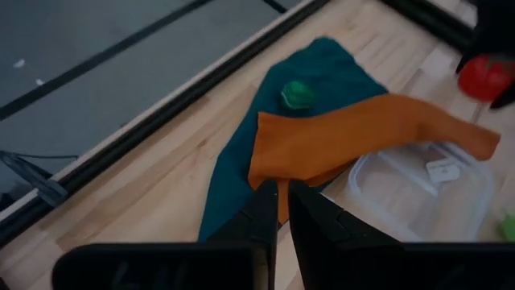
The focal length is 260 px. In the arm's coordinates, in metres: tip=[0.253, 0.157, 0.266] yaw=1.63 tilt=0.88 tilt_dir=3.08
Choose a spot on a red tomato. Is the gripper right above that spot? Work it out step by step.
Red tomato: pixel (487, 77)
Spot straight below the gripper: (240, 263)
Offset right in the picture ≈ 0.242 m
Offset up in the picture ≈ 0.161 m
Picture right, in the arm's axes = (cos(yaw), sin(yaw)) = (cos(1.63), sin(1.63)) = (-0.059, 0.998)
Picture up, in the arm's axes = (-sin(yaw), cos(yaw)) = (-0.998, -0.059)
Move = offset right * picture right + offset up * picture up = 0.242 * (-0.059, 0.998) + 0.161 * (-0.998, -0.059) = (-0.175, 0.232) m
New position = tip + move = (0.253, 0.157) + (-0.175, 0.232) = (0.078, 0.389) m
Length of the move = sqrt((-0.175)^2 + 0.232^2) = 0.291 m
Lined up (within 0.02 m)? 0.291 >= 0.02, so no
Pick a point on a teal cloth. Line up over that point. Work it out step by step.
Teal cloth: pixel (320, 65)
Spot straight below the gripper: (240, 263)
Offset right in the picture ≈ 0.142 m
Offset up in the picture ≈ 0.350 m
Picture right, in the arm's axes = (cos(yaw), sin(yaw)) = (cos(1.63), sin(1.63)) = (-0.059, 0.998)
Picture up, in the arm's axes = (-sin(yaw), cos(yaw)) = (-0.998, -0.059)
Move = offset right * picture right + offset up * picture up = 0.142 * (-0.059, 0.998) + 0.350 * (-0.998, -0.059) = (-0.358, 0.121) m
New position = tip + move = (0.253, 0.157) + (-0.358, 0.121) = (-0.105, 0.278) m
Length of the move = sqrt((-0.358)^2 + 0.121^2) = 0.378 m
Lined up already (within 0.02 m)? 0.378 >= 0.02, so no
